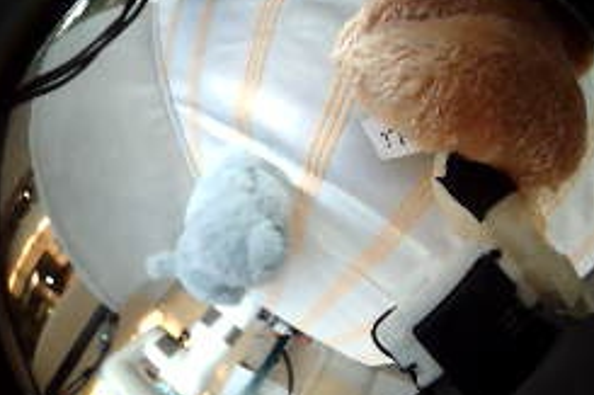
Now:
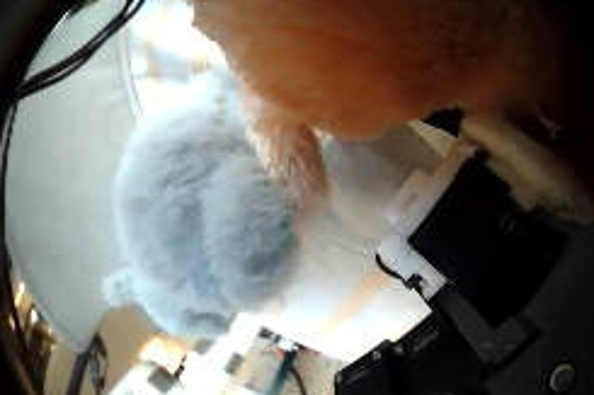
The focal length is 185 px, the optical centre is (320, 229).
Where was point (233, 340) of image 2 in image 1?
[237, 315]
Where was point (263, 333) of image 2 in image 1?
[261, 314]
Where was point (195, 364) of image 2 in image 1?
[200, 335]
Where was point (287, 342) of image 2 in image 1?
[282, 326]
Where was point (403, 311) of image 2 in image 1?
[366, 308]
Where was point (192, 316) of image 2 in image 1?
[218, 290]
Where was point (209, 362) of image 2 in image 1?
[212, 333]
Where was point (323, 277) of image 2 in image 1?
[310, 274]
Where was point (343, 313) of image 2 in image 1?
[324, 303]
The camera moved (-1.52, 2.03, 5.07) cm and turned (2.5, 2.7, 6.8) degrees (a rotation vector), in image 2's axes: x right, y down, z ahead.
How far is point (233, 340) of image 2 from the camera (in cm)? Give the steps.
Match in image 1: (237, 315)
Lens distortion: too large to triangulate
Estimated depth ~ 28.2 cm
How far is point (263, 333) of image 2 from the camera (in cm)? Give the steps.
Match in image 1: (261, 314)
Lens distortion: too large to triangulate
Estimated depth ~ 57.9 cm
